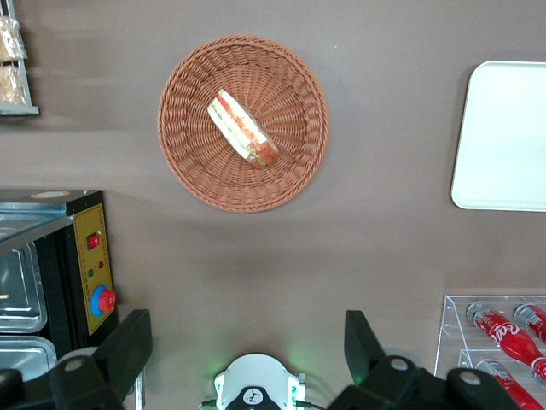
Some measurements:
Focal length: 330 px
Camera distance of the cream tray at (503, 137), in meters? The depth is 0.605 meters.
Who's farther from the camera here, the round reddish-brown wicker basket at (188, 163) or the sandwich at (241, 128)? The round reddish-brown wicker basket lies farther out.
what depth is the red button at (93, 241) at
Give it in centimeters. That's 60.4 centimeters.
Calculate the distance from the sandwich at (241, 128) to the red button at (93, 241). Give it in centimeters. It comes to 34.8 centimeters.
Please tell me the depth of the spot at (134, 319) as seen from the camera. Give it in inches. Maybe 5.3 inches.
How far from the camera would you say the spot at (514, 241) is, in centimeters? I'd estimate 65.7 centimeters.
